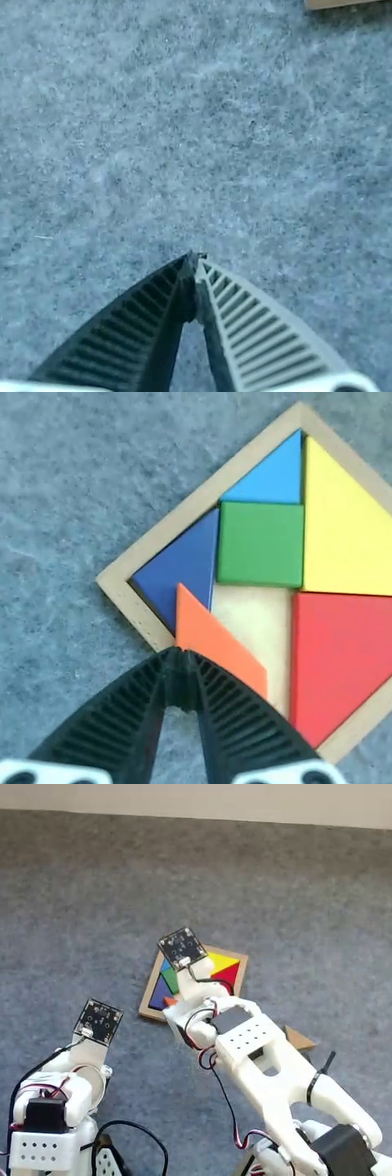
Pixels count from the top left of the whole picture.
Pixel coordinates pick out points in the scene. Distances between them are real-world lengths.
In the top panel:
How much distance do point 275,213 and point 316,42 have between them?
5.3 cm

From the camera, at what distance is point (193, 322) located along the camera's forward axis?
13.3cm

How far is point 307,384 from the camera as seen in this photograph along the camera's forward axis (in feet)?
0.242

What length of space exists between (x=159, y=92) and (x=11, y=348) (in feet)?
0.329

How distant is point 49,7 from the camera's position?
0.151 m

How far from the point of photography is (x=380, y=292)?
11.8cm

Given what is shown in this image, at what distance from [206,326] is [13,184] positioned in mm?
86

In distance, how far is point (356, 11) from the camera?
0.127m

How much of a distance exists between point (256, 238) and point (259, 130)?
34 millimetres

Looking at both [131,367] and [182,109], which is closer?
[131,367]

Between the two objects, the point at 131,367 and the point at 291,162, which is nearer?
the point at 131,367

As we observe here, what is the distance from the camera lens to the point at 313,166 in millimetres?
127

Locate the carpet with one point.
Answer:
(193, 119)

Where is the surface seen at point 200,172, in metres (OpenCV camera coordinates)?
(0.001, -0.008, 0.135)

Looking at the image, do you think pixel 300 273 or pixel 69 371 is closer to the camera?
pixel 69 371

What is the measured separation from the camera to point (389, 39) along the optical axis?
4.88 inches

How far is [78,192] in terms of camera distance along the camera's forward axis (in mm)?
145

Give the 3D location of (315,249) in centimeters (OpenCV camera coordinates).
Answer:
(3.6, 1.6, 12.5)
